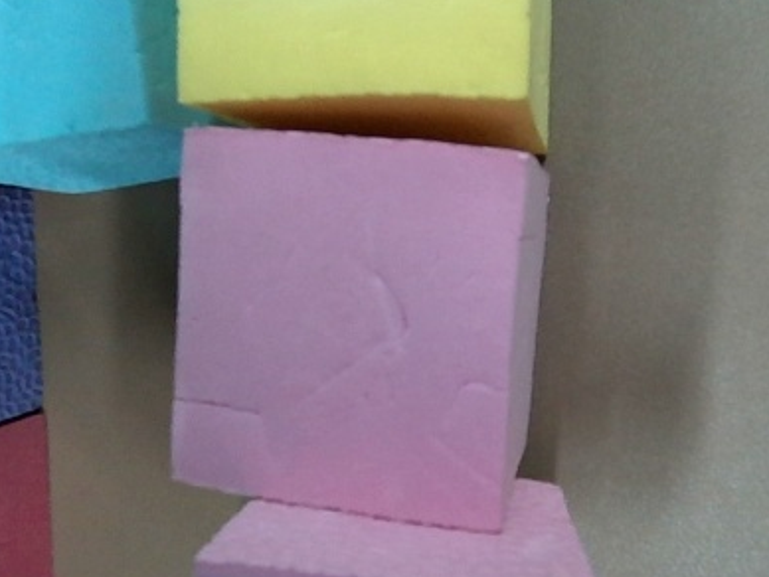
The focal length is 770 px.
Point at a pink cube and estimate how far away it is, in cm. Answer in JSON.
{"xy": [362, 271], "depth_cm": 12.2}
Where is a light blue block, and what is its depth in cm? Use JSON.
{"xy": [10, 38], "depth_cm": 13.4}
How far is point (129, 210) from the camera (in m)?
0.195
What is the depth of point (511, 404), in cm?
12.5
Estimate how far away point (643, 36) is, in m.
0.171
